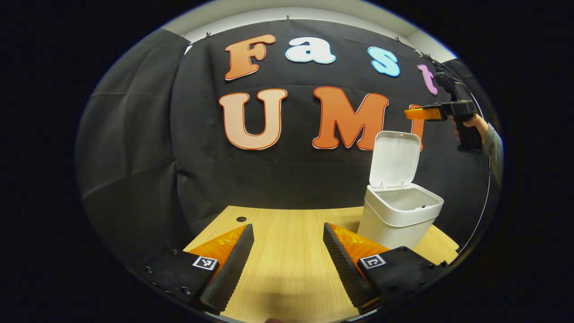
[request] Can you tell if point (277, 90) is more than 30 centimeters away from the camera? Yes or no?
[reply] yes
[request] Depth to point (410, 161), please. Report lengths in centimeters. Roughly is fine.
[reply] 38 centimeters or so.
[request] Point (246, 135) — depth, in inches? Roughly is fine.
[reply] It's 25 inches away.
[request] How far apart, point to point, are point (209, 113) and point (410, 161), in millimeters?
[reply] About 924 millimeters, straight-line.
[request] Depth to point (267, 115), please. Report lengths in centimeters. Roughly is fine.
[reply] The depth is 60 centimeters.
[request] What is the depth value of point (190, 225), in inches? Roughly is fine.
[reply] Around 23 inches.
